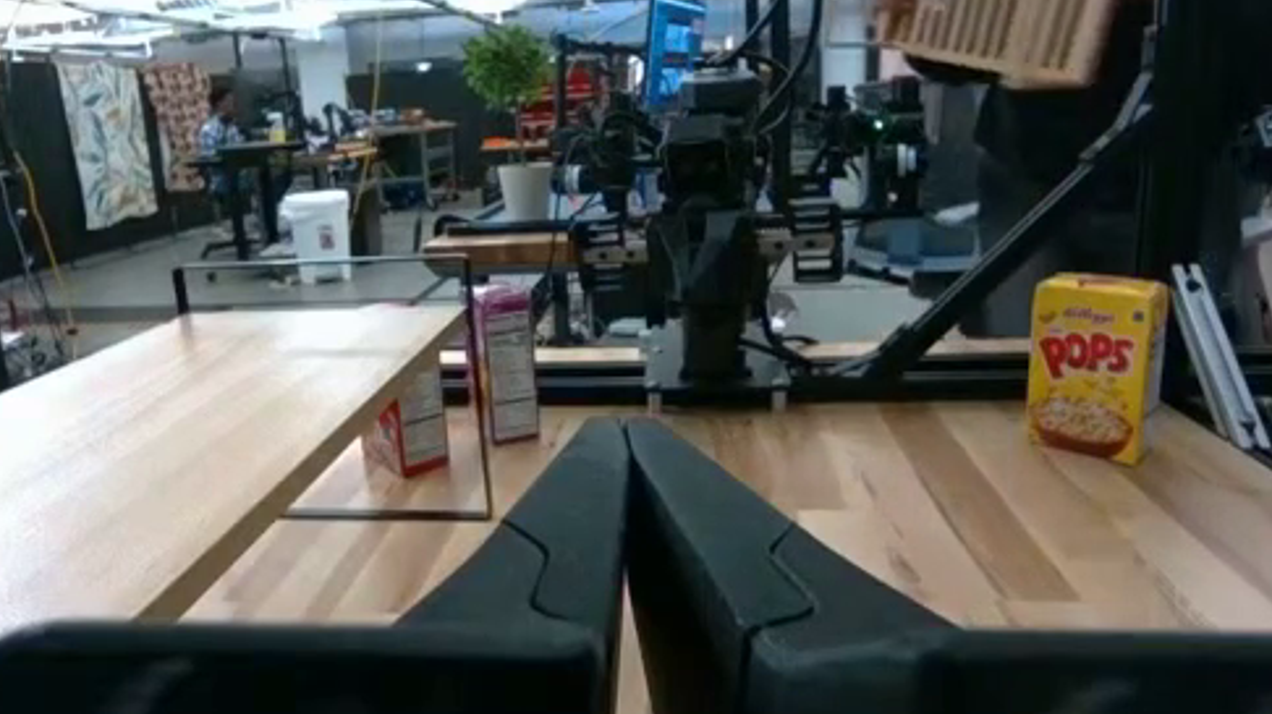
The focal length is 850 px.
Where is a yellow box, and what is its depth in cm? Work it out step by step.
Position in the image: (1097, 317)
Edges: (1086, 452), (1102, 278)
Span in pixels = √((1102 - 1086)² + (452 - 278)²) = 175 px
True span ≈ 12.8 cm
Depth = focal length × true span / span in pixels = 850 × 12.8 / 175 = 62.2 cm
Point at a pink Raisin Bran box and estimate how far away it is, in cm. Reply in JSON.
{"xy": [503, 341], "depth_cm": 66.6}
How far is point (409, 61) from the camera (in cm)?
525.1
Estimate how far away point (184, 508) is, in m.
0.27
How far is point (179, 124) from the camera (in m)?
5.02
